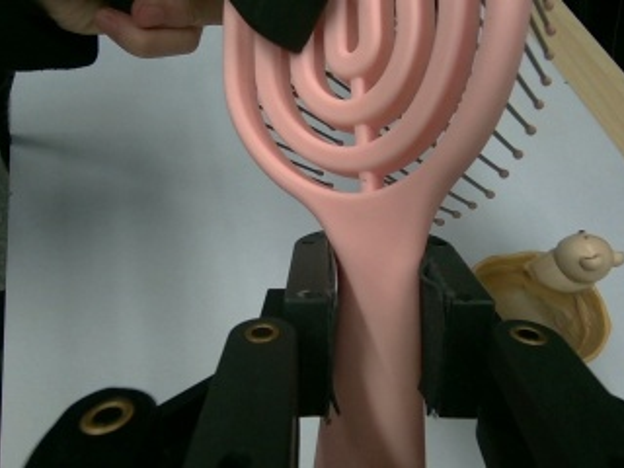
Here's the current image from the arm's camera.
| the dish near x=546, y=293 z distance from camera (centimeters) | 24.2 |
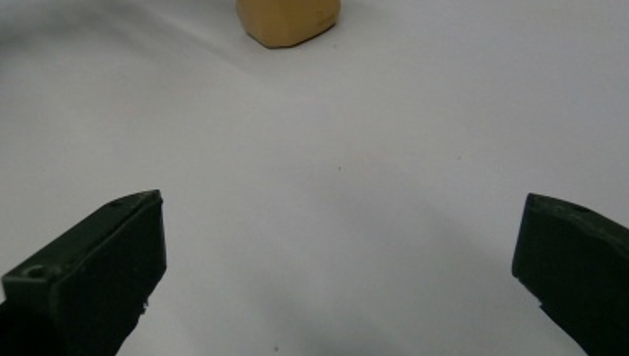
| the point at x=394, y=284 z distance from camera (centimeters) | 15.3 |
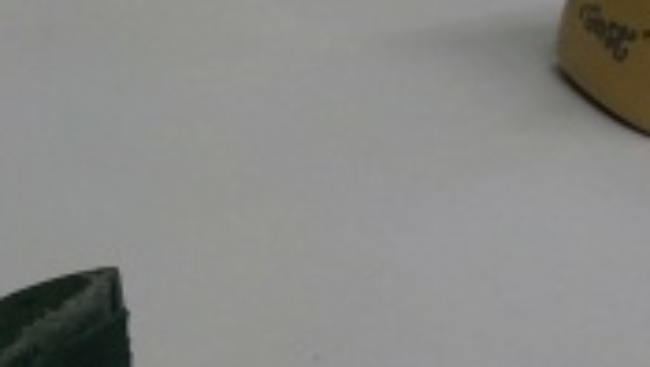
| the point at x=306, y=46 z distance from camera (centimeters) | 34.3 |
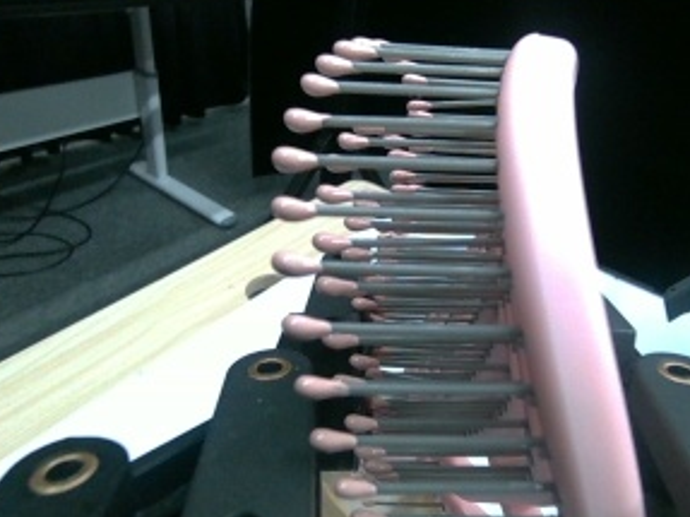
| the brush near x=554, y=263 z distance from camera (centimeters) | 5.5 |
